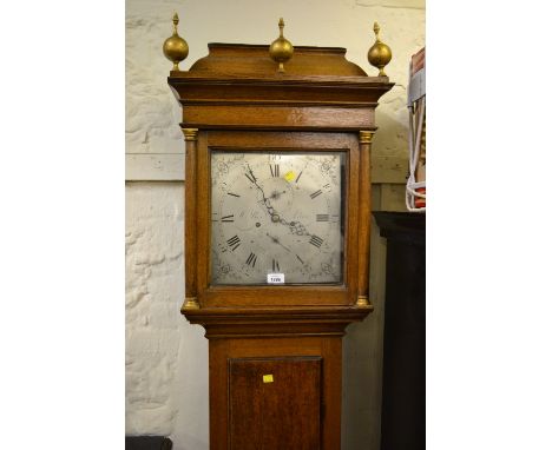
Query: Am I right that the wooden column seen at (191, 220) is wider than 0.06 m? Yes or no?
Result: no
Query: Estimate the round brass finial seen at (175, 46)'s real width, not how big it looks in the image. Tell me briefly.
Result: About 0.05 m.
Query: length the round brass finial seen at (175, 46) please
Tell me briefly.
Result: close to 0.13 m
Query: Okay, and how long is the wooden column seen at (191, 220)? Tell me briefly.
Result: Probably 0.42 m.
